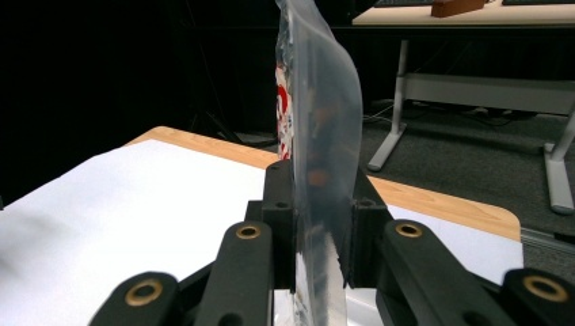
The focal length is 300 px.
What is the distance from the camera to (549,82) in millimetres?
1307

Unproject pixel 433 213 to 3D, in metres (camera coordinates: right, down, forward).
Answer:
(0.212, 0.074, 0.426)

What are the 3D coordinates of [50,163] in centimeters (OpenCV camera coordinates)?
(-91.4, 0.4, 113.1)

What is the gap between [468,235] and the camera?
37.1 centimetres

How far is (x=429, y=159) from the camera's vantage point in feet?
5.094

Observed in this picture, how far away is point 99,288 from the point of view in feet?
1.217

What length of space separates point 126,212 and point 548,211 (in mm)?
1515

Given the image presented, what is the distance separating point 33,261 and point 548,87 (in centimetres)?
183.8

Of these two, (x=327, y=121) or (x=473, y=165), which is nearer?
(x=327, y=121)

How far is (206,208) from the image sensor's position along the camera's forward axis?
1.546 feet

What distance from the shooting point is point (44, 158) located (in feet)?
3.636

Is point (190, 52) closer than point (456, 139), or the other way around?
point (190, 52)

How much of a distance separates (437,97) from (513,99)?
330 millimetres

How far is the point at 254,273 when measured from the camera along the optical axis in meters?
0.057

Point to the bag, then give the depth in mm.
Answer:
[319, 128], 74 mm

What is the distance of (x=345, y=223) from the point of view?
0.268 feet

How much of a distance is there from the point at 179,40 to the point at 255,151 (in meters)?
1.026

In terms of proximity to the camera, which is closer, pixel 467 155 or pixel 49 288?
pixel 49 288
